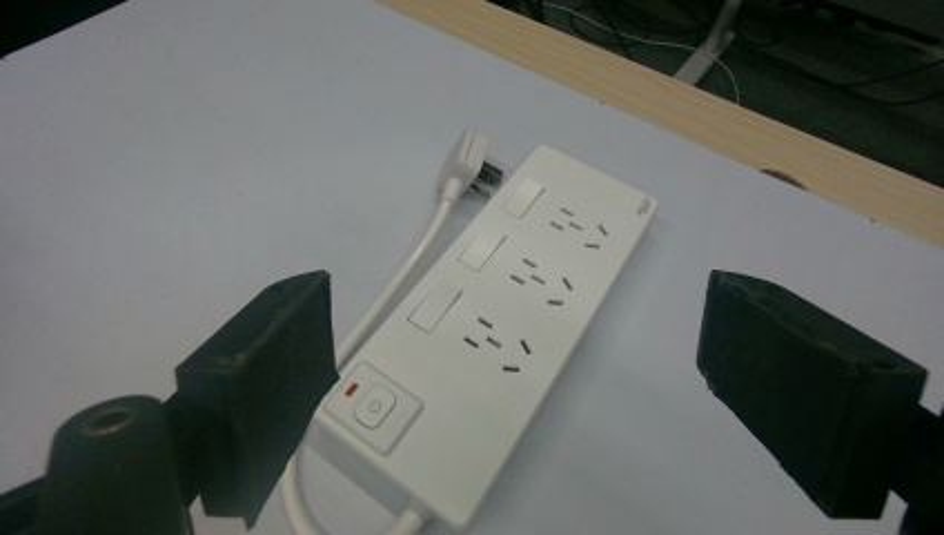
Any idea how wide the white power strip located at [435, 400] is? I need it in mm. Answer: Looks like 82 millimetres.
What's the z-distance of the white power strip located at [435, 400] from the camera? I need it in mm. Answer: Around 220 millimetres.
